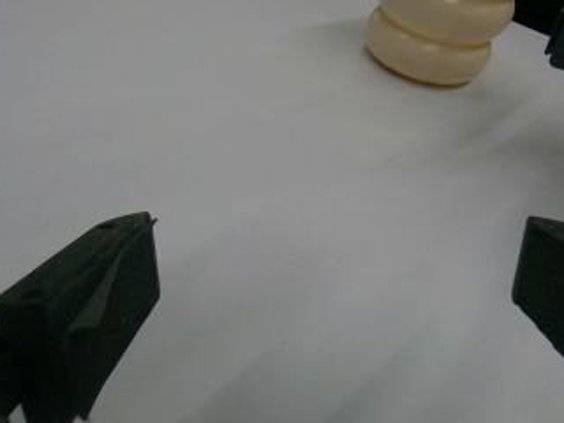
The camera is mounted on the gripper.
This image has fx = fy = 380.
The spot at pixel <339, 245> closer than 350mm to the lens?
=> yep
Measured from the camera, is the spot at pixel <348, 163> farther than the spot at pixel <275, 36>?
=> nope
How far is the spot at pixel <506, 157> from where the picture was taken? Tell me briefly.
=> The spot at pixel <506, 157> lies at roughly 241mm from the camera.
